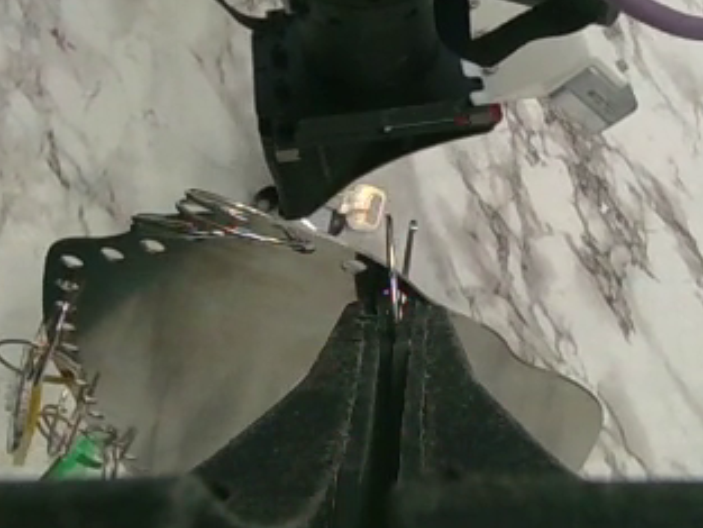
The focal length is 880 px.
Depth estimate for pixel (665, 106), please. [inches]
Roughly 25.2 inches from the viewpoint.
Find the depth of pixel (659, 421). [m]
Close to 0.495 meters.
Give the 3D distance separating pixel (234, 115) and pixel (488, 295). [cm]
approx 16.7 centimeters
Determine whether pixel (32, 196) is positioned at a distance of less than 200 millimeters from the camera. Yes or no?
no
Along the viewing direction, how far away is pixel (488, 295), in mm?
I'd estimate 484 millimeters.
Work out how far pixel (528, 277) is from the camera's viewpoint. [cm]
It's about 50.1 centimeters away.
